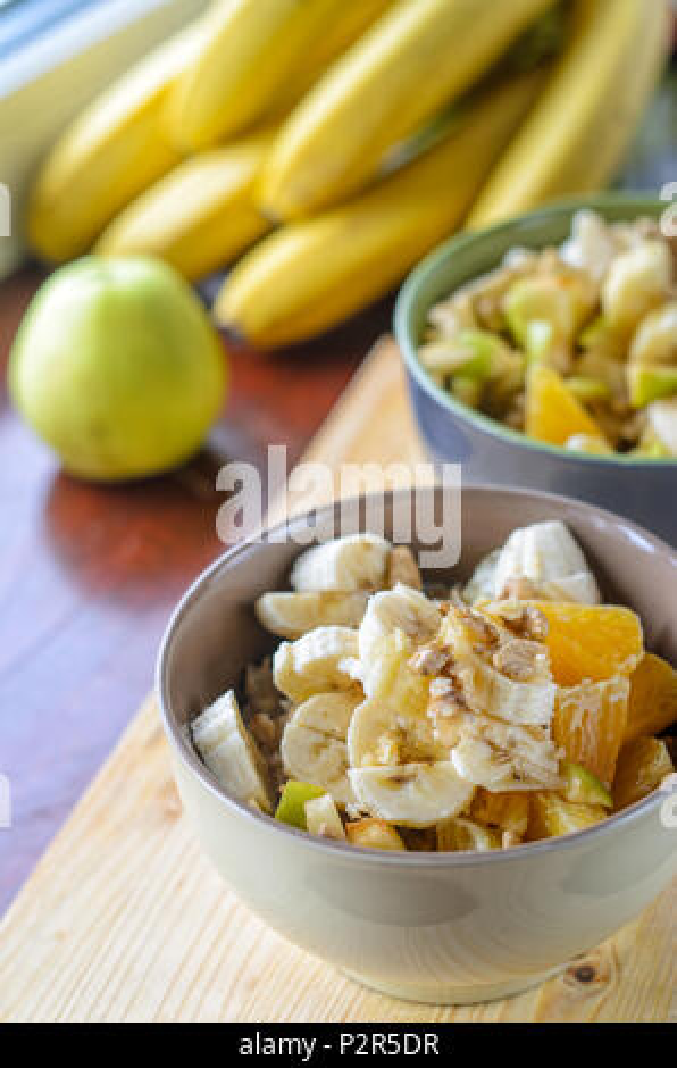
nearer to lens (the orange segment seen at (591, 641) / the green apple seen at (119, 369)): the orange segment
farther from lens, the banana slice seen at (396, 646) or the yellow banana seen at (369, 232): the yellow banana
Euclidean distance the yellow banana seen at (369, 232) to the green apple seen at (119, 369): 0.141 m
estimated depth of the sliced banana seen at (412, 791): 0.467 m
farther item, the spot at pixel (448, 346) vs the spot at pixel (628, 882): the spot at pixel (448, 346)
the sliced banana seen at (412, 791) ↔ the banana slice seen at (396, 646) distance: 0.035 m
